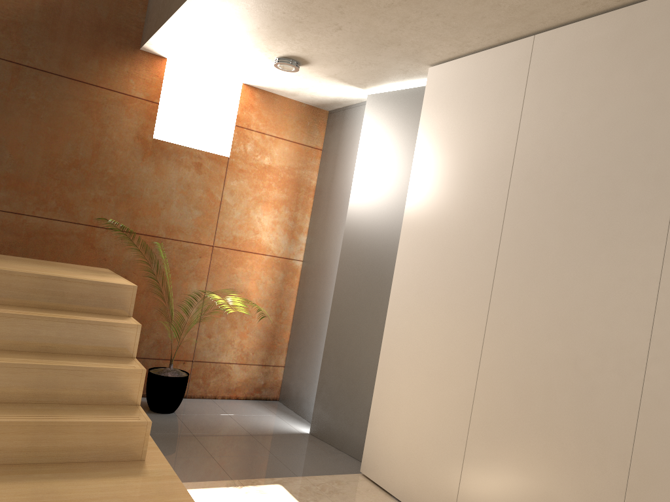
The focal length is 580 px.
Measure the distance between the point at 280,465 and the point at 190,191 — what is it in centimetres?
214

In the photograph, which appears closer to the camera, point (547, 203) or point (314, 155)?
point (547, 203)

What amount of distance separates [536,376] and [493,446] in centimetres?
40

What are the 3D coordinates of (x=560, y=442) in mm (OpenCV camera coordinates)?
(919, 780, 2365)

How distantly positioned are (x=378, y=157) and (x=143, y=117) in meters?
1.74

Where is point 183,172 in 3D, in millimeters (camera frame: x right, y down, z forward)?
(-1150, -599, 4407)

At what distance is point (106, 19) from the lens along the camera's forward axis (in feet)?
13.3

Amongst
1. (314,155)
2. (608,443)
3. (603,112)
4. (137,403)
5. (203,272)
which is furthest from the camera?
(314,155)

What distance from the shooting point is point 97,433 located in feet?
8.36

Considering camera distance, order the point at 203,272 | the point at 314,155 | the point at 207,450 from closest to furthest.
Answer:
the point at 207,450
the point at 203,272
the point at 314,155

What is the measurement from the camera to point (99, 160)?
410 cm

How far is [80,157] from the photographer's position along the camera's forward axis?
4037 mm

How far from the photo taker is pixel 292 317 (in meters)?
4.97

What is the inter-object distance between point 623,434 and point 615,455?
0.28 ft

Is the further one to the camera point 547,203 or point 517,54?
point 517,54

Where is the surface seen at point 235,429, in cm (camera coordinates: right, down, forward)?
(-68, 123, 399)

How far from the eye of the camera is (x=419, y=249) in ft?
10.9

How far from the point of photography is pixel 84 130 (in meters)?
4.04

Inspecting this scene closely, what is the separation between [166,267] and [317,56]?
192 centimetres

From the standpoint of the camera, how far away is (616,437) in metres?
2.17

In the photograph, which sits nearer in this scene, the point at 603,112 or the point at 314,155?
the point at 603,112

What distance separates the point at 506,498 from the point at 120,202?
317cm

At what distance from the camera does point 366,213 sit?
4.07 metres
